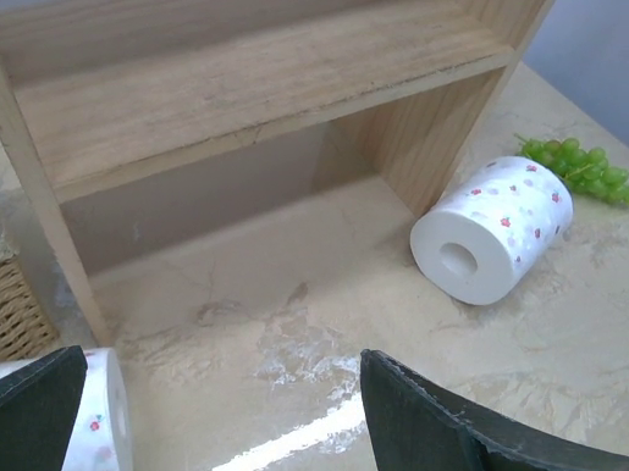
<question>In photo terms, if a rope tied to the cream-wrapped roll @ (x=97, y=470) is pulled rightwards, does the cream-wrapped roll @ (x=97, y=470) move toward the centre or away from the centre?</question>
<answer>Toward the centre</answer>
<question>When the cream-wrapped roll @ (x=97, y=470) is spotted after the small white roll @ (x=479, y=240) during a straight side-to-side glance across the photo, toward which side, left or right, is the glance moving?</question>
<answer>Left</answer>
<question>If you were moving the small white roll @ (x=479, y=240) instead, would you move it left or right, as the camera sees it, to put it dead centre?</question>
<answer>Left</answer>
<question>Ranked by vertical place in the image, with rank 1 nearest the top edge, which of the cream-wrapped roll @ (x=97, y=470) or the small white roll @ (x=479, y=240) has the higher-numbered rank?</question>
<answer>The cream-wrapped roll</answer>
